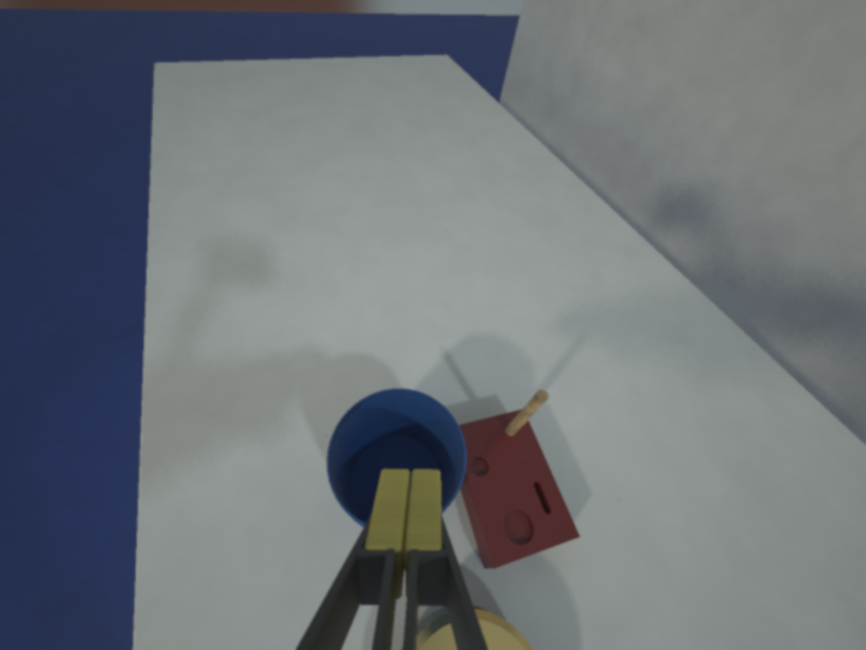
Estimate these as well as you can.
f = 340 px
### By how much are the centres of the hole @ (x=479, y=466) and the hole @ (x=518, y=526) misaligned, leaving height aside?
4.2 centimetres

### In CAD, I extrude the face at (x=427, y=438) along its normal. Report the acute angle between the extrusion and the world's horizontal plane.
7°

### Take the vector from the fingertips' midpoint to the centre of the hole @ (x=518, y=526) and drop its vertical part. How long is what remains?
7.5 centimetres

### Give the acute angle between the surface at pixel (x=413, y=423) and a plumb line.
5°

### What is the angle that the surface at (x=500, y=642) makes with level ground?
0°

